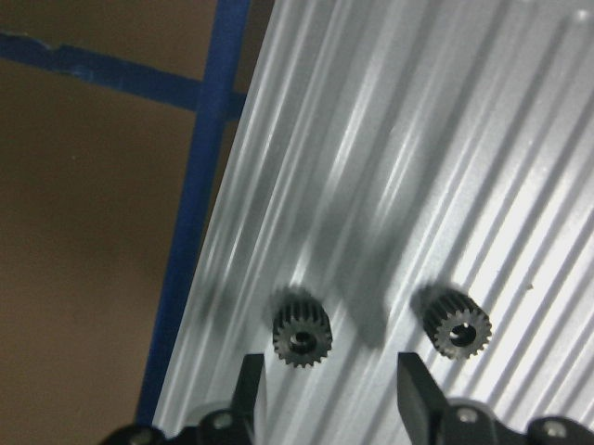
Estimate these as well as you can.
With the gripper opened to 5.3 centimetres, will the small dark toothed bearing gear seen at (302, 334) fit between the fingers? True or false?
true

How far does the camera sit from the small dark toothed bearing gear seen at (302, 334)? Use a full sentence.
The small dark toothed bearing gear seen at (302, 334) sits 15.9 centimetres from the camera.

